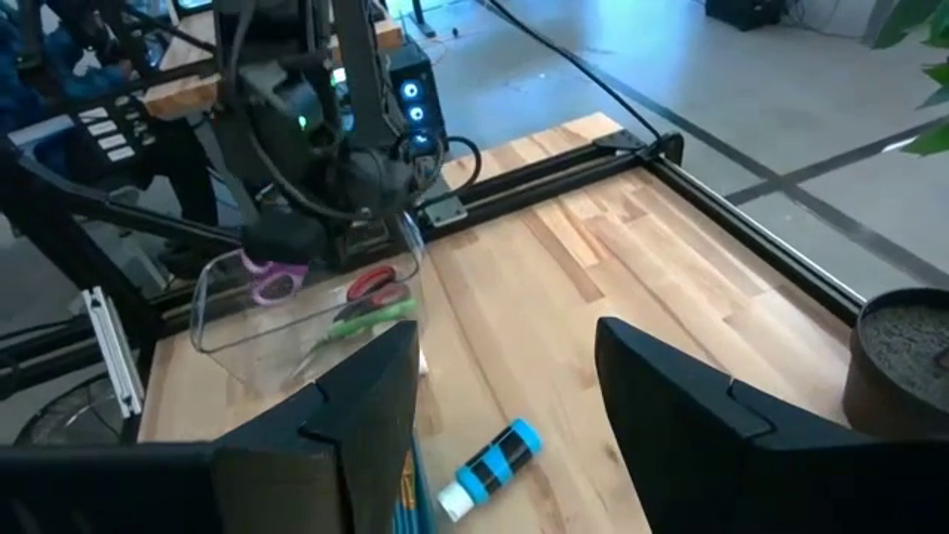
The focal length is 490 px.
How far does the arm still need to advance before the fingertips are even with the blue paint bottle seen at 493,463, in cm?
22.4 centimetres forward.
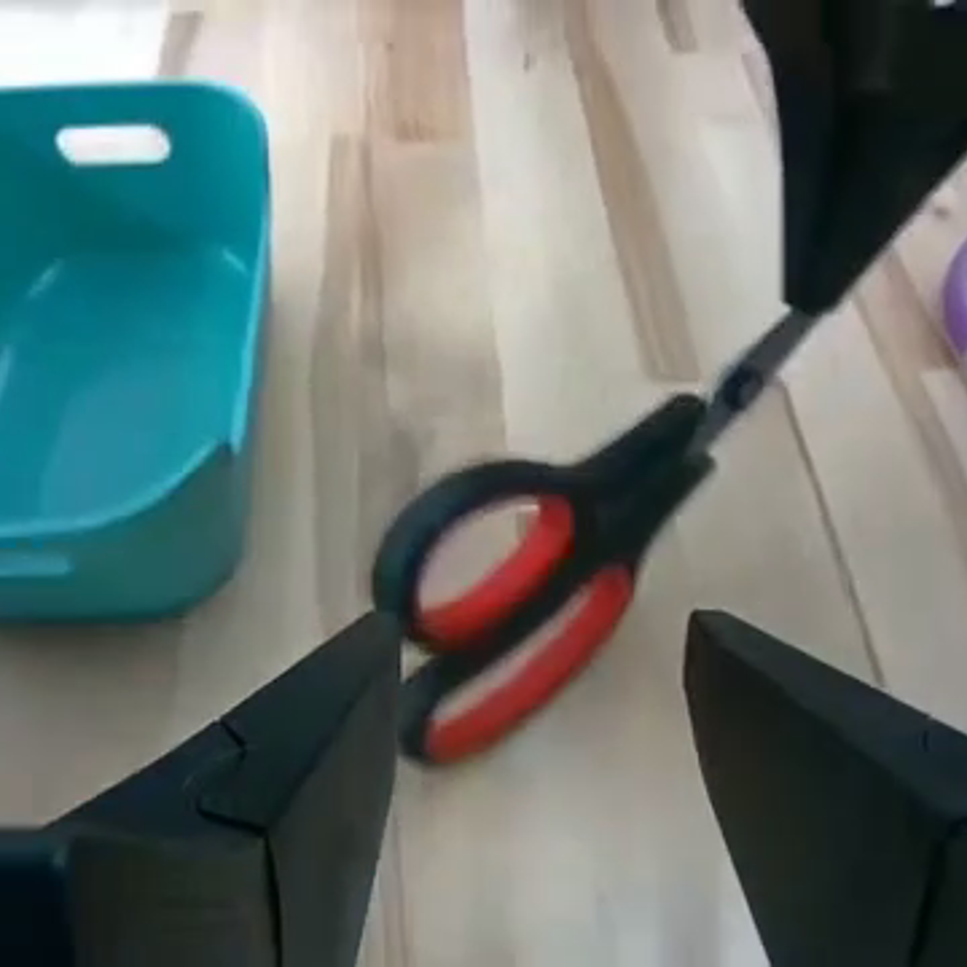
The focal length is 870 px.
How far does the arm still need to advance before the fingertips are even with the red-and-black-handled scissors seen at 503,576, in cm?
6.6 centimetres forward.
